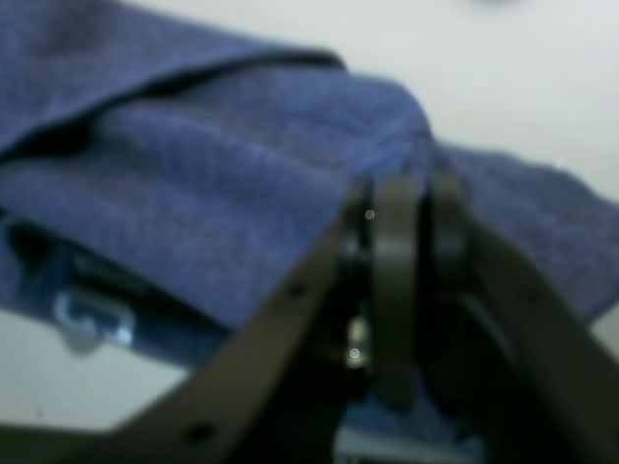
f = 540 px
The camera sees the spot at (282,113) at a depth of 0.195m.
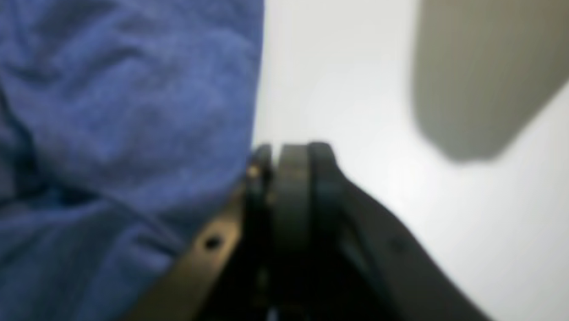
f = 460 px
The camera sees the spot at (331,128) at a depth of 0.264m.
